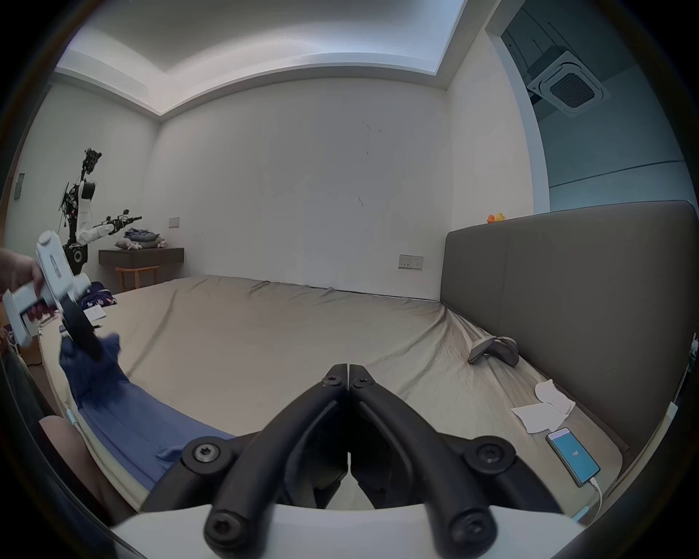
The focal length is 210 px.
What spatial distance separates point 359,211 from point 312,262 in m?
0.492

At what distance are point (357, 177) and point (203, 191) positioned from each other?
1350 mm

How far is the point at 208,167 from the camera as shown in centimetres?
139.3

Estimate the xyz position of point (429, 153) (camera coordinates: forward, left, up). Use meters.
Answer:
(1.293, -0.604, 0.955)

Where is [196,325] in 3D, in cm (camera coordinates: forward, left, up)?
(60.7, 55.9, -16.7)

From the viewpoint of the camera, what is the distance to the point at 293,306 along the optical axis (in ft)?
3.240

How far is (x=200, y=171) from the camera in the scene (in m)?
1.401

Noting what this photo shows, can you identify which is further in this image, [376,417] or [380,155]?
[380,155]

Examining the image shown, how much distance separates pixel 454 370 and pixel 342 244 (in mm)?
1120

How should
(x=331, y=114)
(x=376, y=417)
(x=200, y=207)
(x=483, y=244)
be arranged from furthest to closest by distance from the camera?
(x=200, y=207)
(x=331, y=114)
(x=483, y=244)
(x=376, y=417)

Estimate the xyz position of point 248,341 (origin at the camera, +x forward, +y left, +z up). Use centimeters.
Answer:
(57.8, 31.4, -19.3)

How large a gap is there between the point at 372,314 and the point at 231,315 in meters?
0.644

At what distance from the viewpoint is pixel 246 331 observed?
2.110 feet

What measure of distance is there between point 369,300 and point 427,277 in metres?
0.497

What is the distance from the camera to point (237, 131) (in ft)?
4.372

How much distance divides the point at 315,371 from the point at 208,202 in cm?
174.4

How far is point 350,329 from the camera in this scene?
0.774m

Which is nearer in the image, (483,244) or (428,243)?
(483,244)

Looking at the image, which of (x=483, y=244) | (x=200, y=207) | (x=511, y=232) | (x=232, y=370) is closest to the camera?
(x=232, y=370)

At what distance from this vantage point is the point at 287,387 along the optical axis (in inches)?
15.73

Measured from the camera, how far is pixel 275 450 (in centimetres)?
4.5

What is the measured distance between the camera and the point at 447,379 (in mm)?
454
